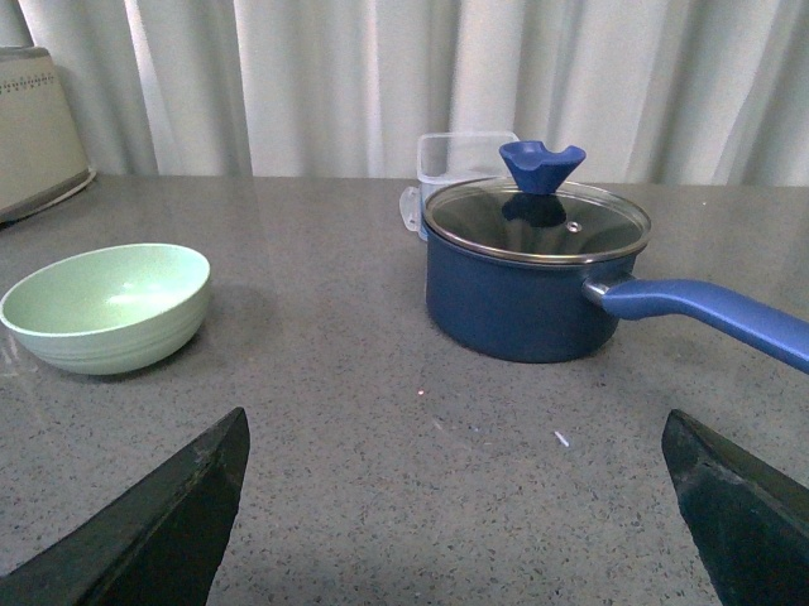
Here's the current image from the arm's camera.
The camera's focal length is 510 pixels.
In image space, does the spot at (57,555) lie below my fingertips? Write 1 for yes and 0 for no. 1.
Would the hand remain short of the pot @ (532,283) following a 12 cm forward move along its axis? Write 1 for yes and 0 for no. 1
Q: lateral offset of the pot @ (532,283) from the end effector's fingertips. Right 7.6 cm.
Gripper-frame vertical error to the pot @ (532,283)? Down 8.2 cm.
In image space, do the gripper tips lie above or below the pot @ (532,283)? Below.
